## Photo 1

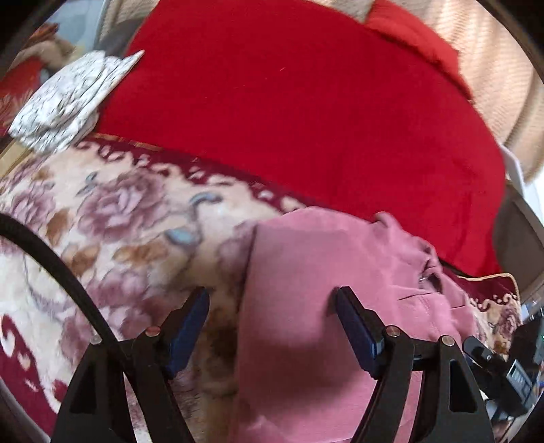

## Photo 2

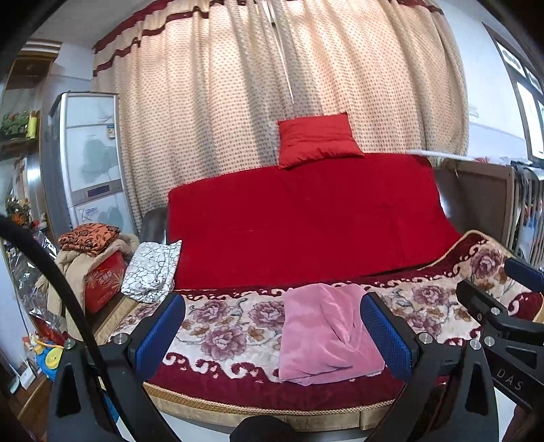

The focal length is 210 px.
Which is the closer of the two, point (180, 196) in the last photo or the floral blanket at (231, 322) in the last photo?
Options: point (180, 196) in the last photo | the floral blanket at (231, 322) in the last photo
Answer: the floral blanket at (231, 322) in the last photo
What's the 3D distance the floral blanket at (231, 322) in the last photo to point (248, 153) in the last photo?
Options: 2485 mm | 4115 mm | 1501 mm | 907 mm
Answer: 907 mm
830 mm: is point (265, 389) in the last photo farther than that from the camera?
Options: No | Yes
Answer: No
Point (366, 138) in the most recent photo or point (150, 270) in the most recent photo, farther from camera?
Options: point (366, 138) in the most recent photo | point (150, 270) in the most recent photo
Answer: point (366, 138) in the most recent photo
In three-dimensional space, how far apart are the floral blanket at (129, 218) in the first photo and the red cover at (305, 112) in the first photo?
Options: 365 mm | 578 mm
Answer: 365 mm
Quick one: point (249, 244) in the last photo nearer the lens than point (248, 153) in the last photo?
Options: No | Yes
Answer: Yes
